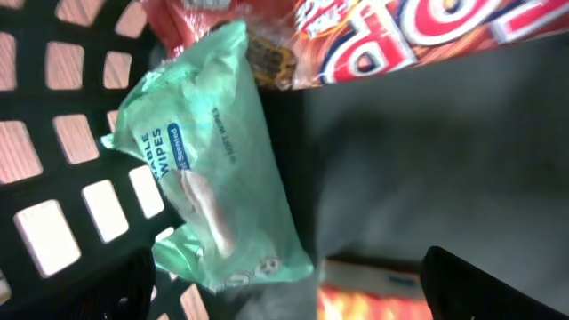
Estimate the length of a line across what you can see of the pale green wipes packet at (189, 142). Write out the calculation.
True span ≈ 10.2 cm
Opposite edges: (167, 62), (230, 285)
Apparent span = √((230 − 167)² + (285 − 62)²) = 232 px
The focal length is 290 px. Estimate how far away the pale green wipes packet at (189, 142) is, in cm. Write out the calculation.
Distance = focal length × true span ÷ apparent span = 290 × 10.2 ÷ 232 = 12.8 cm
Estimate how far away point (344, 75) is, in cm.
12.5
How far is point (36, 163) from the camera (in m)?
0.114
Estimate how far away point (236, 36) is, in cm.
11.7
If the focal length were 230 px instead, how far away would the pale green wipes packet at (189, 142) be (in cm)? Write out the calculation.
Distance = focal length × true span ÷ apparent span = 230 × 10.2 ÷ 232 = 10.1 cm
